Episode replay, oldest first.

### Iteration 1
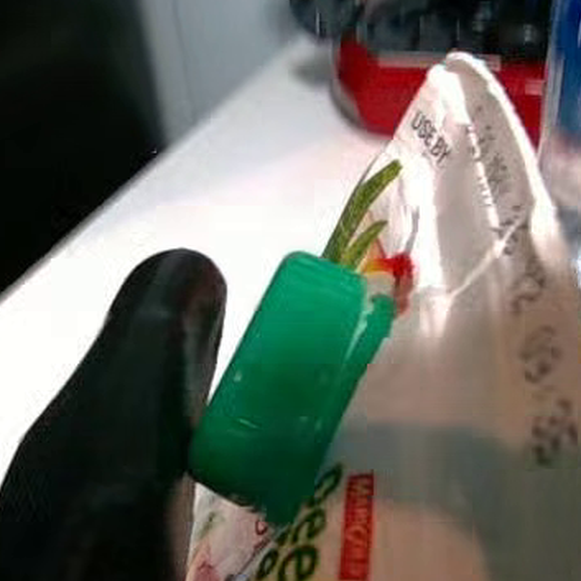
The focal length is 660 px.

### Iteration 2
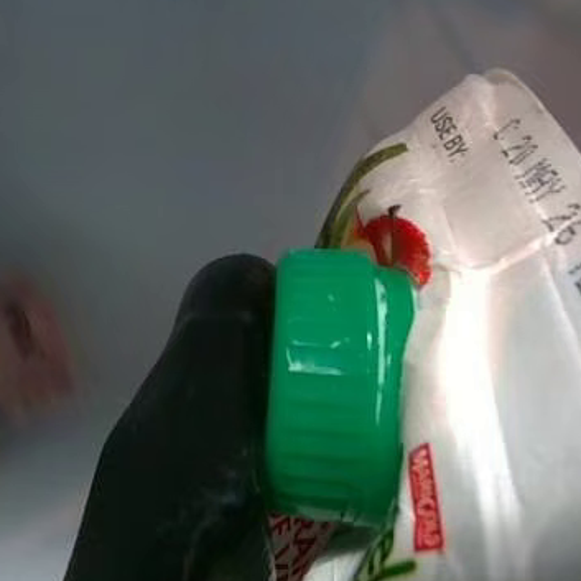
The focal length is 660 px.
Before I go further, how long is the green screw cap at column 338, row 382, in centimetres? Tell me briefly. Looks like 2.7 centimetres.
